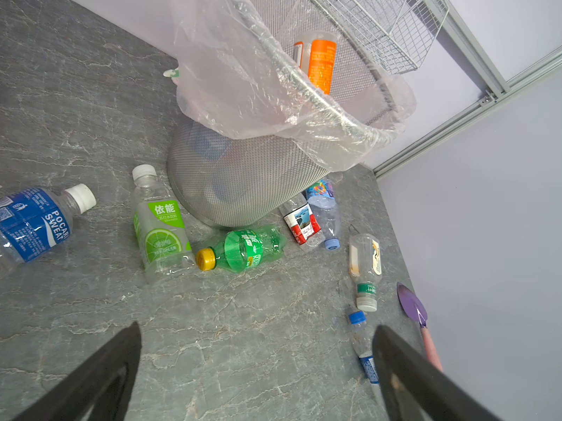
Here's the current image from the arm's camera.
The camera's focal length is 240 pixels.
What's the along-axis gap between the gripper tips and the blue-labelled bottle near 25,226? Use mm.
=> Approx. 136 millimetres
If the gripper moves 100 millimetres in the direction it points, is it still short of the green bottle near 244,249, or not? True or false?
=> True
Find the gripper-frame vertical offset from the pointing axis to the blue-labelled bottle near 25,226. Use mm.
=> Down: 31 millimetres
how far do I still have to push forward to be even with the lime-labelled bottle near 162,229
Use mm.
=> Approx. 199 millimetres
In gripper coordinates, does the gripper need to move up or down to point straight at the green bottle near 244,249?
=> Down
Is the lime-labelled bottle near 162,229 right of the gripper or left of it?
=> Left
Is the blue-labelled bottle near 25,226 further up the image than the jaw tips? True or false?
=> True
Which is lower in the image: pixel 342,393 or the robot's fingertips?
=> Pixel 342,393
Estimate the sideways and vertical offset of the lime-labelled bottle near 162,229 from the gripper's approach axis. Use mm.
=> Left: 112 millimetres; down: 74 millimetres
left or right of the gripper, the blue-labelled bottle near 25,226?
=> Left
